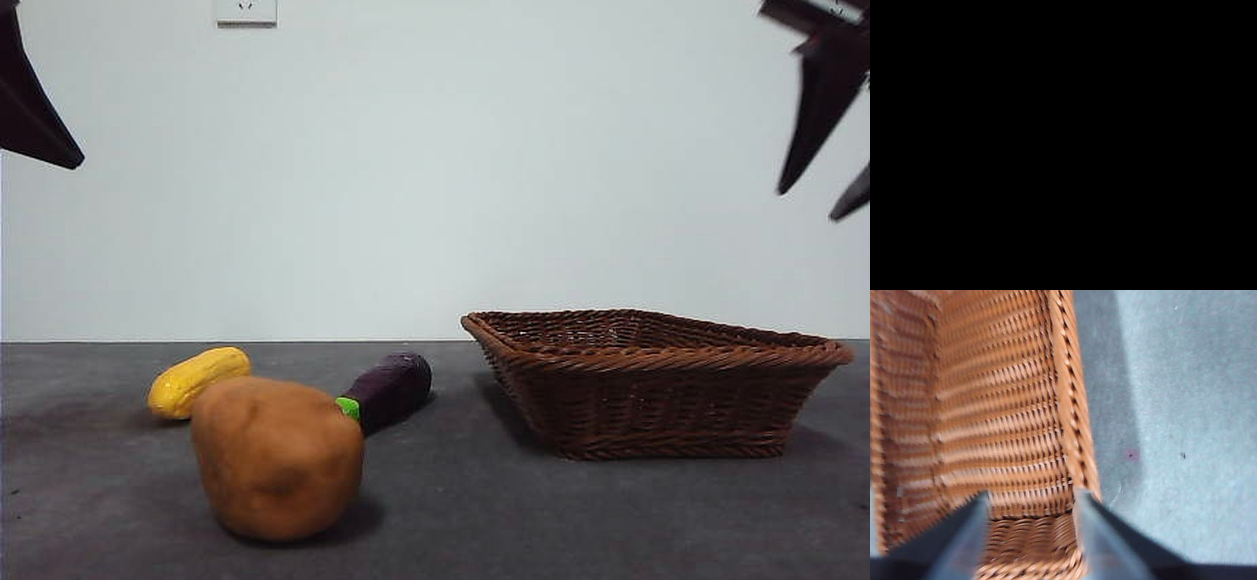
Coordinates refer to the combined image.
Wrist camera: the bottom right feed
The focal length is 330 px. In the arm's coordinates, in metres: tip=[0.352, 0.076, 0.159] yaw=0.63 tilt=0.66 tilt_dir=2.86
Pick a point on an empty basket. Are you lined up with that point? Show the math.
Empty basket: pixel (1070, 412)
Spot straight below the gripper: (1037, 497)
Offset right in the picture ≈ -0.011 m (as if seen from straight overhead; perspective puts the point's pixel right of the landing spot)
Offset up in the picture ≈ 0.049 m
Picture right, in the arm's axes = (cos(yaw), sin(yaw)) = (cos(0.63), sin(0.63)) = (0.808, 0.589)
Picture up, in the arm's axes = (-sin(yaw), cos(yaw)) = (-0.589, 0.808)
Move = offset right × picture right + offset up × picture up = -0.011 × (0.808, 0.589) + 0.049 × (-0.589, 0.808) = (-0.038, 0.033) m
Goal = tip + move = (0.352, 0.076) + (-0.038, 0.033) = (0.314, 0.109) m
Length of the move = √((-0.038)² + 0.033²) = 0.050 m
Lined up (within 0.02 m)? 0.050 ≥ 0.02, so no
